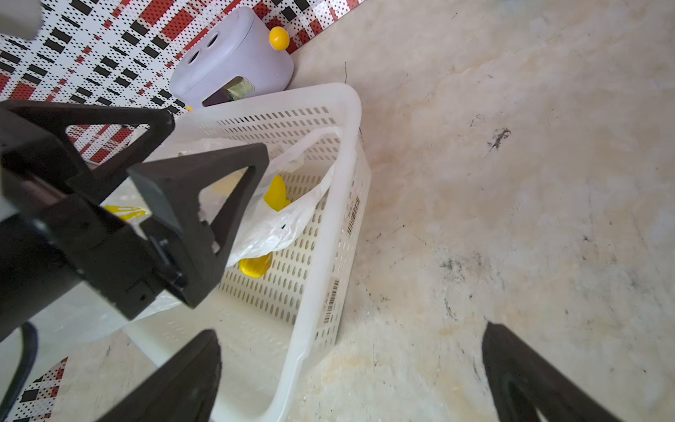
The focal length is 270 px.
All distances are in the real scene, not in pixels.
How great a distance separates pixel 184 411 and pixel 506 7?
40.5 cm

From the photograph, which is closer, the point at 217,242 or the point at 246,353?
the point at 217,242

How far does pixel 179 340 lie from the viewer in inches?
11.36

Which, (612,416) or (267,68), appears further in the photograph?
(267,68)

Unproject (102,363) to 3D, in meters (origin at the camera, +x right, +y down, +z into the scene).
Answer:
(-0.445, 0.267, 0.555)

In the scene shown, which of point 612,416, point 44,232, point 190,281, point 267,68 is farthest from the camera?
point 267,68

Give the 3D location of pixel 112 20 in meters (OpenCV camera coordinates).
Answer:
(-0.388, -0.307, 0.472)

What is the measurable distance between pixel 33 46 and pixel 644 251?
87.1 cm

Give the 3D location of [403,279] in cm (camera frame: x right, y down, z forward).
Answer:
(6.6, 6.2, 26.8)

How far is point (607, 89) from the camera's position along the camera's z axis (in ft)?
0.703

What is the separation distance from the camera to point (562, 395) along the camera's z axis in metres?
0.065

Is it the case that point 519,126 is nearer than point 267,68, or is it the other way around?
point 519,126

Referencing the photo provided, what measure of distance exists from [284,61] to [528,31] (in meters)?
0.342

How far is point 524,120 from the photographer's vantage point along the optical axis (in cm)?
24.4

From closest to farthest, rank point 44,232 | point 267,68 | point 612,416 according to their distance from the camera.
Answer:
point 612,416 < point 44,232 < point 267,68

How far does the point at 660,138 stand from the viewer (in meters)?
0.189

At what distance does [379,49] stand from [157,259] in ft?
1.195

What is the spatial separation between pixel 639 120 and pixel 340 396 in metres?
0.338

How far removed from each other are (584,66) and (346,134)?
222 millimetres

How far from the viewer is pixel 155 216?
133 mm

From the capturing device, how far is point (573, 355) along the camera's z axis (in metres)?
0.189

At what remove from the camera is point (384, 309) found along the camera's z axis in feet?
0.889

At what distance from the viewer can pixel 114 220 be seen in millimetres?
128
